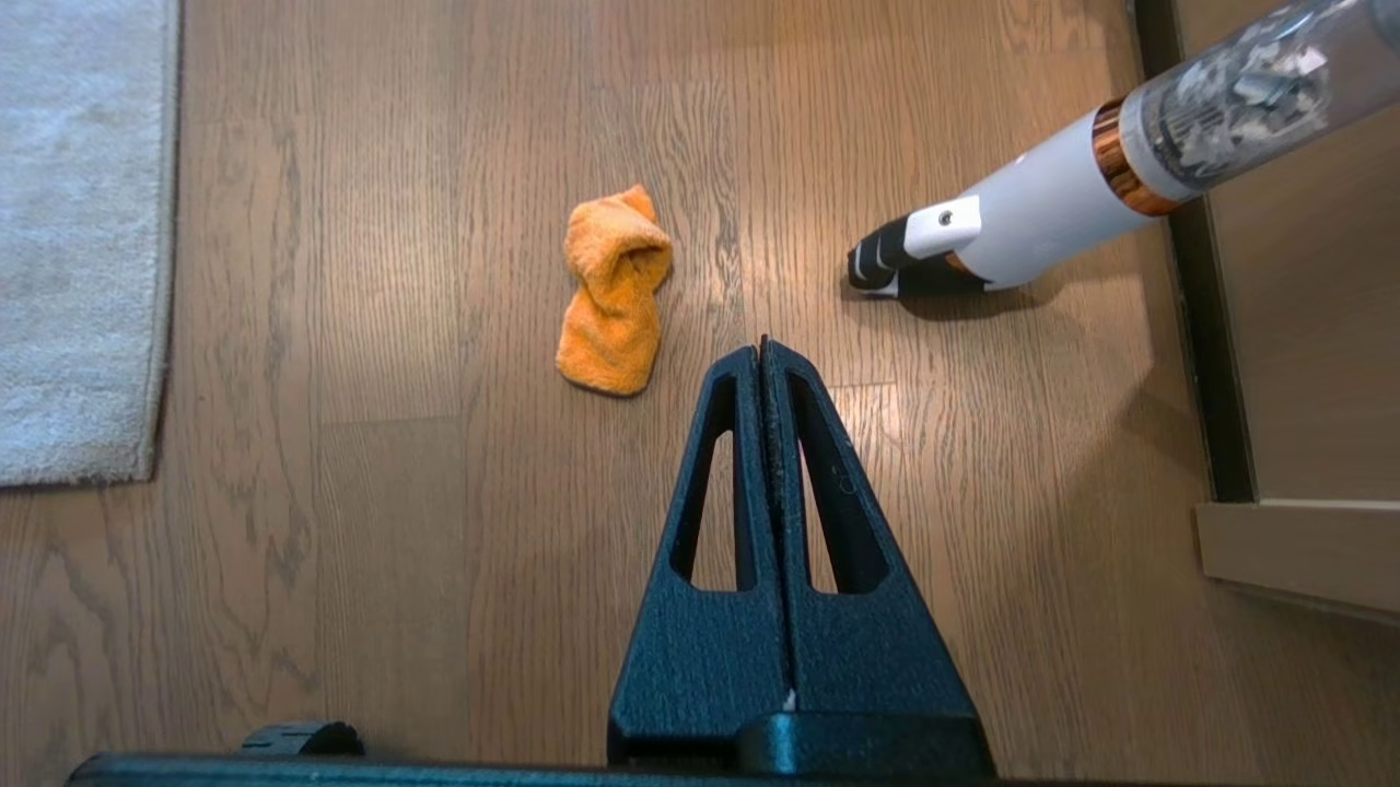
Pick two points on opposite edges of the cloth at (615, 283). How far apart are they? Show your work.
True size ~ 17.6 cm
Opposite edges: (608, 394), (622, 193)
Size in pixels = sqrt((622 - 608)**2 + (394 - 193)**2) = 201 px
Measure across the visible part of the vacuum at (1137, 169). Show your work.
True size ~ 7.6 cm
Opposite edges: (1105, 103), (1161, 217)
Size in pixels = sqrt((1161 - 1105)**2 + (217 - 103)**2) = 127 px
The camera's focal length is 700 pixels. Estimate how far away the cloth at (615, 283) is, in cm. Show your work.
Distance from the camera = focal length * true size / size in pixels = 700 * 17.6 / 201 = 61.3 cm
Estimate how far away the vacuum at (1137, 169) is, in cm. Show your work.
Distance from the camera = focal length * true size / size in pixels = 700 * 7.6 / 127 = 41.9 cm
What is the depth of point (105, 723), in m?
0.595
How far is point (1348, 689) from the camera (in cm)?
56.5
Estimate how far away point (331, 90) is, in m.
0.661
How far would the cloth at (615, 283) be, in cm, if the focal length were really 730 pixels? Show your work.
Distance from the camera = focal length * true size / size in pixels = 730 * 17.6 / 201 = 63.9 cm
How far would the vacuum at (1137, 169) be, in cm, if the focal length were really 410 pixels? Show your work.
Distance from the camera = focal length * true size / size in pixels = 410 * 7.6 / 127 = 24.5 cm
